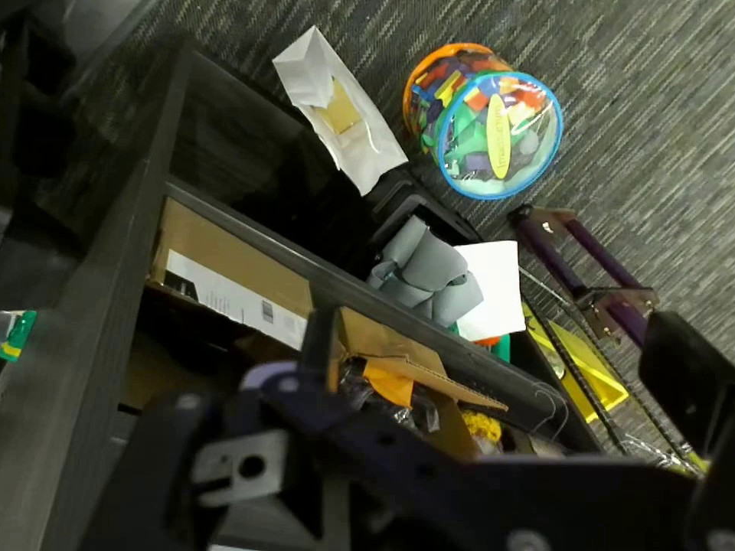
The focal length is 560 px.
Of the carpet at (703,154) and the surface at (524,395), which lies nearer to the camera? the surface at (524,395)
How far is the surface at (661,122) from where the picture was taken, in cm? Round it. about 173 centimetres
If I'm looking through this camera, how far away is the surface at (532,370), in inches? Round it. about 49 inches
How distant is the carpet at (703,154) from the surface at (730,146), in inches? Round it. about 4 inches
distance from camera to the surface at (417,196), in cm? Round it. about 112 centimetres
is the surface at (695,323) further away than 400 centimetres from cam no
